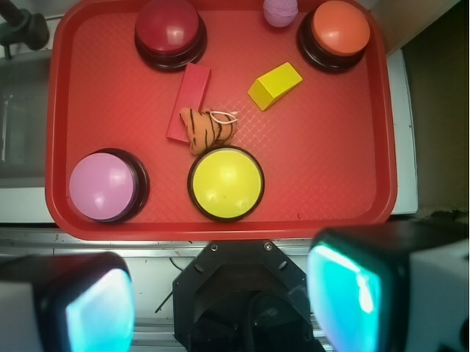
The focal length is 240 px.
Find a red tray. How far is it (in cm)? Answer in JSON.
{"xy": [66, 109], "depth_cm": 28.7}
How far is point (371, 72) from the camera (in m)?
0.294
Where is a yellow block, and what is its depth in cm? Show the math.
Position in the image: (275, 85)
Edge pixels: (253, 100), (294, 68)
Size in the image = √((294 − 253)² + (100 − 68)²) = 52 px
Real size ≈ 6.3 cm
Distance from the camera = focal length × real size / size in the image = 240 × 6.3 / 52 = 29.1 cm
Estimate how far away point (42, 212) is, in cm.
28.3
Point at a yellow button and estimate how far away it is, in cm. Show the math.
Position in the image: (225, 182)
Edge pixels: (202, 155), (250, 212)
Size in the image = √((250 − 202)² + (212 − 155)²) = 75 px
Real size ≈ 7.9 cm
Distance from the camera = focal length × real size / size in the image = 240 × 7.9 / 75 = 25.3 cm
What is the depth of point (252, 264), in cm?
26.0
